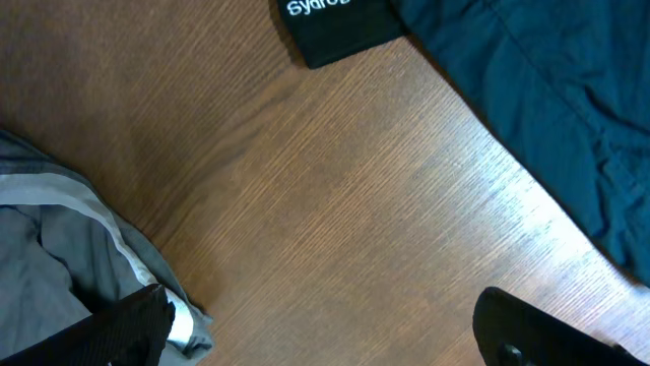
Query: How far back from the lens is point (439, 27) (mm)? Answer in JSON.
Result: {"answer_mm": 206}
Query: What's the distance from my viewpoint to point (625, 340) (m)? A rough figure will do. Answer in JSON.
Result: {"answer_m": 0.26}
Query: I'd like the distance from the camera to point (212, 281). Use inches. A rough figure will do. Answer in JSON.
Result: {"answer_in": 10}
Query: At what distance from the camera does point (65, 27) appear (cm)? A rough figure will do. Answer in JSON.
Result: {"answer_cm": 21}
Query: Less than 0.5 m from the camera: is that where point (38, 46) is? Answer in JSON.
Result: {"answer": true}
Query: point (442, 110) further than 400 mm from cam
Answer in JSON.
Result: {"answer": false}
